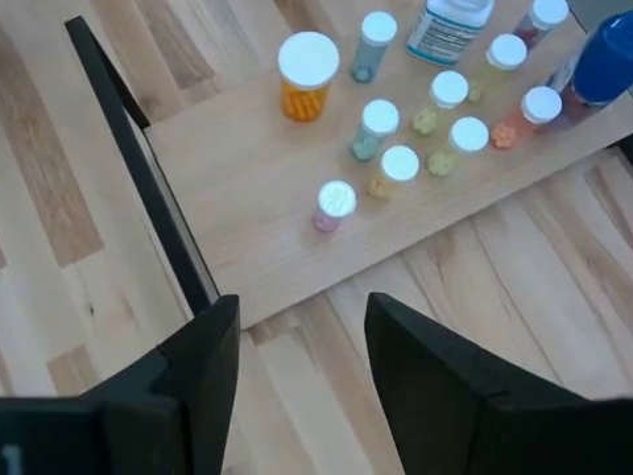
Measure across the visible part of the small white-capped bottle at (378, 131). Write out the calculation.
Physical span ≈ 2.3 cm
Opposite edges: (359, 125), (389, 135)
Apparent span = √((389 − 359)² + (135 − 125)²) = 32 px
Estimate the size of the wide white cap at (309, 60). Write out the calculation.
Physical span ≈ 4.5 cm
Opposite edges: (278, 60), (339, 60)
Apparent span = 339 − 278 = 61 px
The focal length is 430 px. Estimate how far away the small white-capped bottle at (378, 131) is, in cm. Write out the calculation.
Distance from the camera = focal length × physical span / apparent span = 430 × 2.3 / 32 = 30.9 cm
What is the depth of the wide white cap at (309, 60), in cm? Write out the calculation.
Distance from the camera = focal length × physical span / apparent span = 430 × 4.5 / 61 = 31.7 cm
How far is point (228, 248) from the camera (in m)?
0.36
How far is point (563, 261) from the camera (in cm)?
39.2
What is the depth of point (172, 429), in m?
0.06
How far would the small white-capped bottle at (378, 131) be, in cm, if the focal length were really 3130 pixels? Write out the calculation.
Distance from the camera = focal length × physical span / apparent span = 3130 × 2.3 / 32 = 225.0 cm
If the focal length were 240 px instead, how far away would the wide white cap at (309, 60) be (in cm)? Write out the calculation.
Distance from the camera = focal length × physical span / apparent span = 240 × 4.5 / 61 = 17.7 cm
